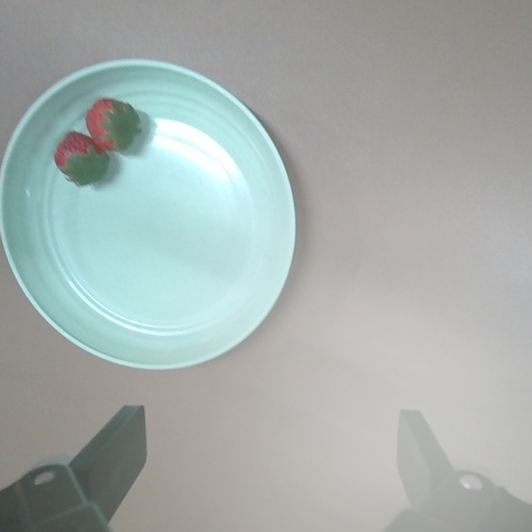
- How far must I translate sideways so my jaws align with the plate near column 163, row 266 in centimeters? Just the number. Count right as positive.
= -8.6
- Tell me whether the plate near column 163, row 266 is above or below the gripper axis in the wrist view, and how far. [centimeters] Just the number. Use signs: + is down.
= -5.3
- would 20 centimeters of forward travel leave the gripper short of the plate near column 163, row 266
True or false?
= False.
